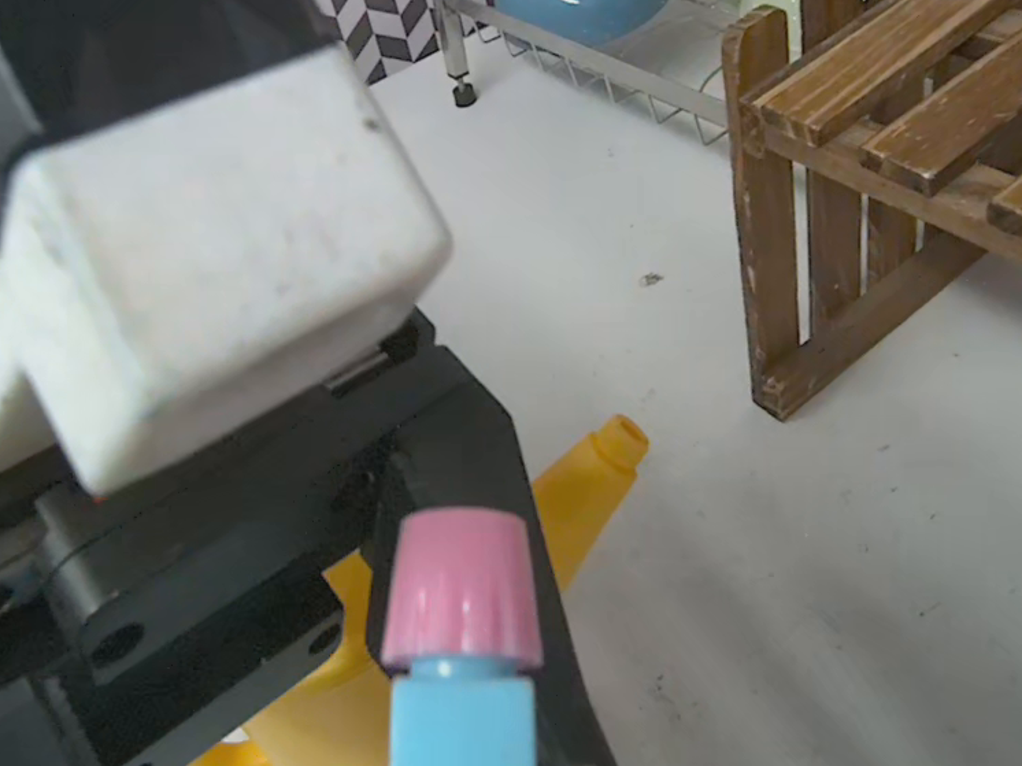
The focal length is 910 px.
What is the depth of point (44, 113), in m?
0.068
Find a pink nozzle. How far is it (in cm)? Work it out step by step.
Location: (462, 588)
Endpoints: (390, 589), (535, 590)
Span in the image = sqrt((535 - 390)^2 + (590 - 589)^2) = 145 px
Actual span: about 1.5 cm
Distance from the camera = focal length * actual span / span in the image = 910 * 1.5 / 145 = 9.4 cm
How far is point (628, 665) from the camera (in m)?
0.333
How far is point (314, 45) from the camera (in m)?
0.079
